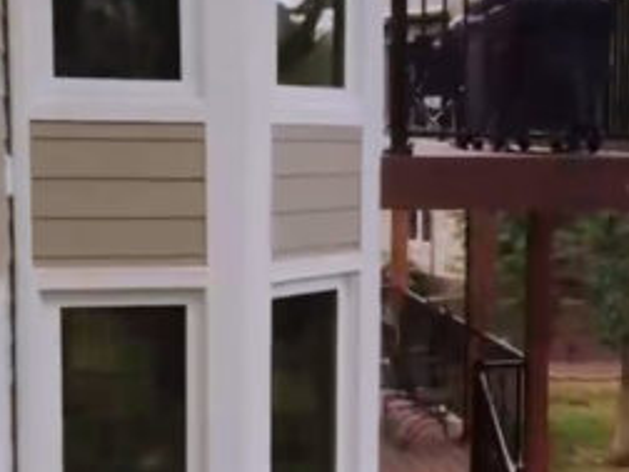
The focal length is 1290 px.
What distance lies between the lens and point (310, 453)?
437 cm

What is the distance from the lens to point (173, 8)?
391cm

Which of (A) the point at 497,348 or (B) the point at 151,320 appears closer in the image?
(B) the point at 151,320

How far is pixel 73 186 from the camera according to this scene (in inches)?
154

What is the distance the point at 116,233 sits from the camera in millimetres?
3935

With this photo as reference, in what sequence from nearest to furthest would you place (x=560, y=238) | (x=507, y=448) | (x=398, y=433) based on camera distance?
(x=507, y=448) < (x=398, y=433) < (x=560, y=238)

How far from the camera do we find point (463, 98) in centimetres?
677

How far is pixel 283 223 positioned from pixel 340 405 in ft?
2.42

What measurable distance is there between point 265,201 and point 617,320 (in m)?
10.6

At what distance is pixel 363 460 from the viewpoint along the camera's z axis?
4488 mm

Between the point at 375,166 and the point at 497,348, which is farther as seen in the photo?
the point at 497,348

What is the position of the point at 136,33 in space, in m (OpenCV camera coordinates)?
(-0.54, -0.61, 3.93)

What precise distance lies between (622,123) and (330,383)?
2.82 meters

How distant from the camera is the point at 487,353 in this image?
335 inches

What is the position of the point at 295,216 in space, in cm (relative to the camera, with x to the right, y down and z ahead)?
(-6, -6, 413)

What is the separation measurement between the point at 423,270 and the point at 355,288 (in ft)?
49.1

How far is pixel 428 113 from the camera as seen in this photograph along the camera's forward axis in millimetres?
7505

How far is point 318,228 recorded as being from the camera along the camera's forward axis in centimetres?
426

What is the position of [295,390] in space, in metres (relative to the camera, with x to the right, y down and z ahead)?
(-0.06, 0.51, 4.28)

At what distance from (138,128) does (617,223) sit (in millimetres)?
10842

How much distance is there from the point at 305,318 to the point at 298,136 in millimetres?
625

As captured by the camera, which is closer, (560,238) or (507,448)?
(507,448)

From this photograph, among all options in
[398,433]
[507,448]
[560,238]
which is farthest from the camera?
[560,238]
